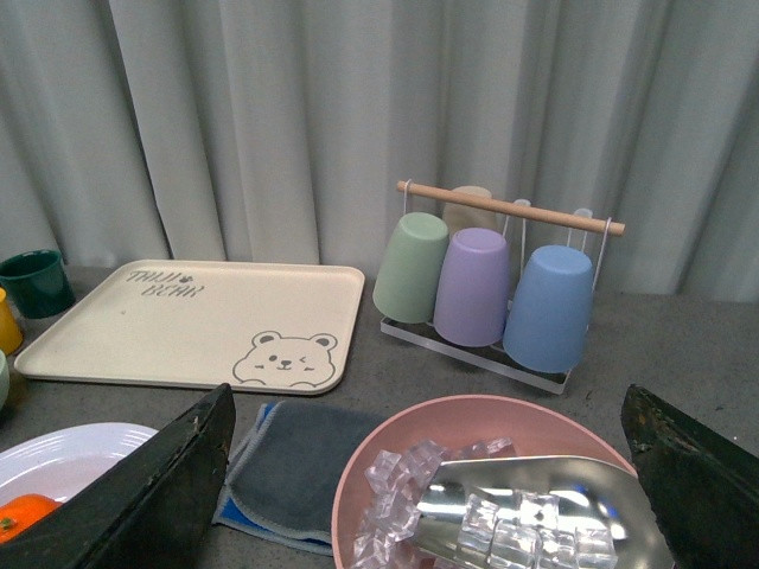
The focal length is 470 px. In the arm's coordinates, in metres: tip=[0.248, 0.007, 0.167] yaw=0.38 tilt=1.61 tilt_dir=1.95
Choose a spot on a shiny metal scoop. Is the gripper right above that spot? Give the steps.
Shiny metal scoop: pixel (599, 494)
Going straight down, the gripper lands: below the picture
Error right in the picture ≈ 0.119 m
Error up in the picture ≈ 0.115 m
Picture right, in the arm's axes = (cos(yaw), sin(yaw)) = (cos(0.38), sin(0.38)) = (0.929, 0.371)
Picture up, in the arm's axes = (-sin(yaw), cos(yaw)) = (-0.371, 0.929)
Move = error right × picture right + error up × picture up = 0.119 × (0.929, 0.371) + 0.115 × (-0.371, 0.929) = (0.068, 0.151) m
New position = tip + move = (0.248, 0.007) + (0.068, 0.151) = (0.316, 0.158) m
Length of the move = √(0.068² + 0.151²) = 0.166 m
Lined up (within 0.02 m)? 0.166 ≥ 0.02, so no
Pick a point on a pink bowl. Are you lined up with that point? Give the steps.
Pink bowl: pixel (457, 421)
Going straight down, the gripper lands: below the picture
Error right in the picture ≈ 0.045 m
Error up in the picture ≈ 0.197 m
Picture right, in the arm's axes = (cos(yaw), sin(yaw)) = (cos(0.38), sin(0.38)) = (0.929, 0.371)
Picture up, in the arm's axes = (-sin(yaw), cos(yaw)) = (-0.371, 0.929)
Move = error right × picture right + error up × picture up = 0.045 × (0.929, 0.371) + 0.197 × (-0.371, 0.929) = (-0.031, 0.200) m
New position = tip + move = (0.248, 0.007) + (-0.031, 0.200) = (0.217, 0.207) m
Length of the move = √((-0.031)² + 0.200²) = 0.202 m
Lined up (within 0.02 m)? 0.202 ≥ 0.02, so no
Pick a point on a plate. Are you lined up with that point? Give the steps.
Plate: pixel (53, 465)
Going straight down, the gripper lands: below the picture
Error right in the picture ≈ -0.295 m
Error up in the picture ≈ 0.204 m
Picture right, in the arm's axes = (cos(yaw), sin(yaw)) = (cos(0.38), sin(0.38)) = (0.929, 0.371)
Picture up, in the arm's axes = (-sin(yaw), cos(yaw)) = (-0.371, 0.929)
Move = error right × picture right + error up × picture up = -0.295 × (0.929, 0.371) + 0.204 × (-0.371, 0.929) = (-0.350, 0.080) m
New position = tip + move = (0.248, 0.007) + (-0.350, 0.080) = (-0.102, 0.087) m
Length of the move = √((-0.350)² + 0.080²) = 0.359 m
Lined up (within 0.02 m)? 0.359 ≥ 0.02, so no
